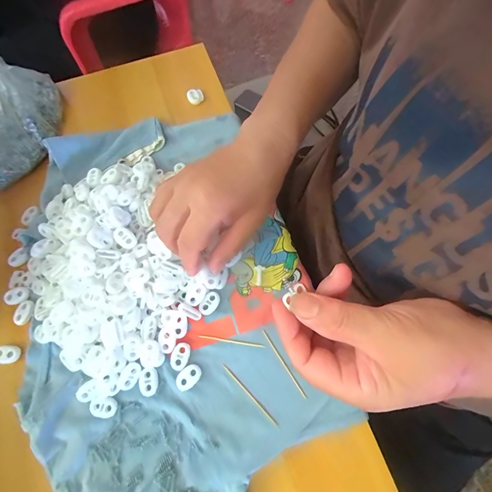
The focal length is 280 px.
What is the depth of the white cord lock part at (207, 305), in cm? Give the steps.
Opposite edges: (217, 293), (202, 314)
Physical span ~ 2.4 cm
Span in the image = sqrt((217 - 202)**2 + (314 - 293)**2) = 26 px
Distance = focal length * physical span / span in the image = 280 * 2.4 / 26 = 25.8 cm
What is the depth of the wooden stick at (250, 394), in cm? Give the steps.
Opposite edges: (224, 364), (277, 426)
Physical span ~ 6.8 cm
Span in the image = sqrt((277 - 224)**2 + (426 - 364)**2) = 82 px
Distance = focal length * physical span / span in the image = 280 * 6.8 / 82 = 23.2 cm
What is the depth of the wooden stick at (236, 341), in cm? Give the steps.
Opposite edges: (198, 336), (265, 346)
Physical span ~ 6.0 cm
Span in the image = sqrt((265 - 198)**2 + (346 - 336)**2) = 68 px
Distance = focal length * physical span / span in the image = 280 * 6.0 / 68 = 24.7 cm
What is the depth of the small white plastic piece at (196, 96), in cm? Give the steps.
Opposite edges: (186, 97), (204, 97)
Physical span ~ 2.2 cm
Span in the image = 204 - 186 = 18 px
Distance = focal length * physical span / span in the image = 280 * 2.2 / 18 = 34.2 cm
